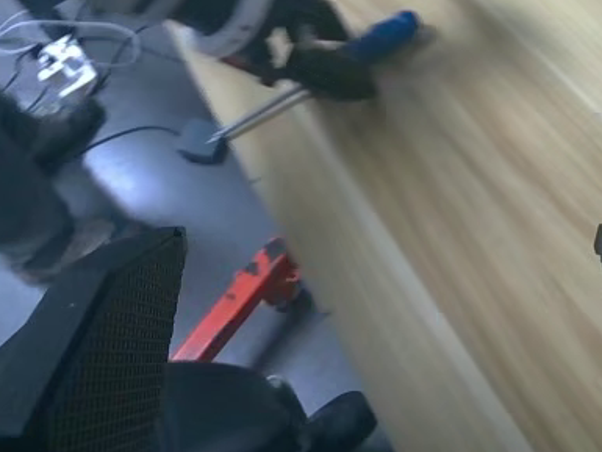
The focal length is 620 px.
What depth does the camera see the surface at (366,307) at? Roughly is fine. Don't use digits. thirty-two centimetres
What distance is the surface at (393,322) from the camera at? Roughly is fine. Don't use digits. thirty-one centimetres
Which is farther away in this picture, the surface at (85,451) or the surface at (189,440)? the surface at (189,440)
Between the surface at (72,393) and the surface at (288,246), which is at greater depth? the surface at (288,246)
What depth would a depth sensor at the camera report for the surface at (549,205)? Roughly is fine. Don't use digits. thirty-two centimetres
